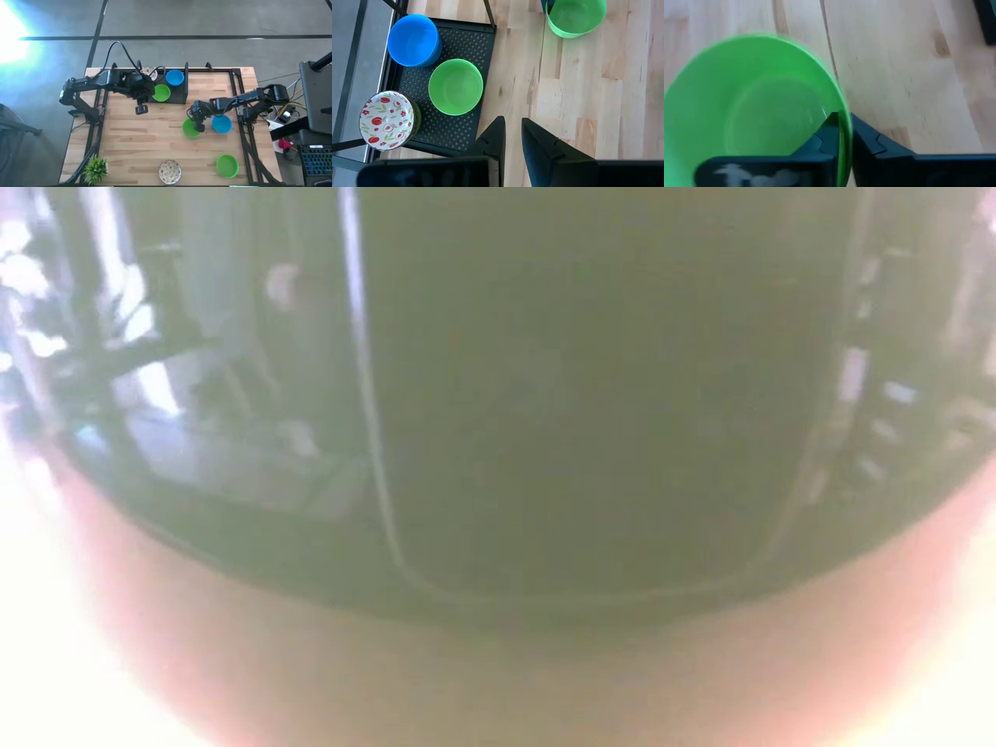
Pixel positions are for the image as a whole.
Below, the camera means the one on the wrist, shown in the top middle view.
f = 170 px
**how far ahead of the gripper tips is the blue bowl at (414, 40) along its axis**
0.333m

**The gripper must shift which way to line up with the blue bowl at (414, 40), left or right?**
Left

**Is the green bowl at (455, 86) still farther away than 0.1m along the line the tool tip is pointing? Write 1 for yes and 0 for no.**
1

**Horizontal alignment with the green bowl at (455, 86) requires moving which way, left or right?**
Left

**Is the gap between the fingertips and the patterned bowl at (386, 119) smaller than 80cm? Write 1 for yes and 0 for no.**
1

